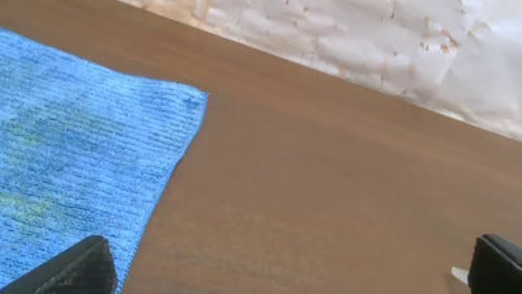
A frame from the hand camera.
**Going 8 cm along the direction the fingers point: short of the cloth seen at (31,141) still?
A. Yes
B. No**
A

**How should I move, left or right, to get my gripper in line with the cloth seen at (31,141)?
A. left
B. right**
A

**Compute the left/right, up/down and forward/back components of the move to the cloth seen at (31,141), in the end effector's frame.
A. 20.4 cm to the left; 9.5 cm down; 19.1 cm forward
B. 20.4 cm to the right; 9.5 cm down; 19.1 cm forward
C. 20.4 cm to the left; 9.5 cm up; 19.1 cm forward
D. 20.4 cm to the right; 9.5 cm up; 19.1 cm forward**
A

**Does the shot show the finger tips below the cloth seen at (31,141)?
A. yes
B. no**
A

